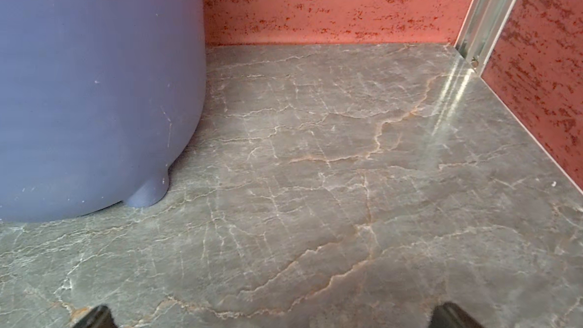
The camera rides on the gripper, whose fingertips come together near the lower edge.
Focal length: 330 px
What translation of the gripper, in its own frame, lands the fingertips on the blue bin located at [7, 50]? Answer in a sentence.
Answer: To touch the blue bin located at [7, 50], the robot must shift its gripper 11 cm left, 6 cm up and 7 cm forward.
